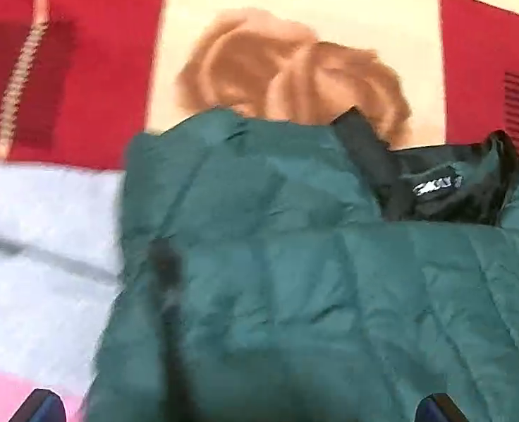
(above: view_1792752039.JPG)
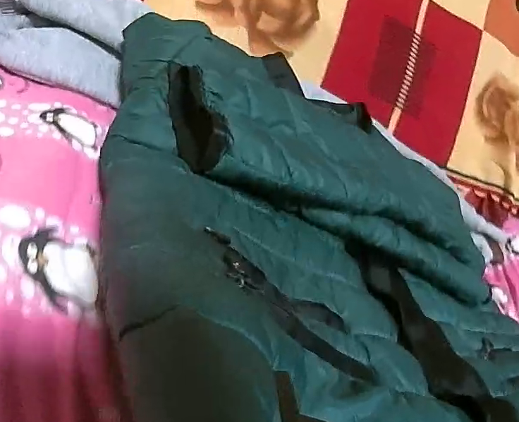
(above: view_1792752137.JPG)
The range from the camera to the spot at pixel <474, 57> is 69.3 cm.
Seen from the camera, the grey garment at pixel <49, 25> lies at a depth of 42.4 cm.
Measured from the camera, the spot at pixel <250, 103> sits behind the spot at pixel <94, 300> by 8.9 cm.
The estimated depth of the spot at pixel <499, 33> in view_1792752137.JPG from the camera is 69.8 cm.
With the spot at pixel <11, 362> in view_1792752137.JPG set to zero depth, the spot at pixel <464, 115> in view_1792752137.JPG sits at 53.3 cm.
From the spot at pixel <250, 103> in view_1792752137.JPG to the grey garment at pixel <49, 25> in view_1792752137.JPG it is 29.0 cm.
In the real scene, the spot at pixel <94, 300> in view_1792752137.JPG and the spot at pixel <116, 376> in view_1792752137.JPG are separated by 4.5 cm, point to point.
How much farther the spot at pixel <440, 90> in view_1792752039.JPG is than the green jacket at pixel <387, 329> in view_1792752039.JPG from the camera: 16.3 cm.
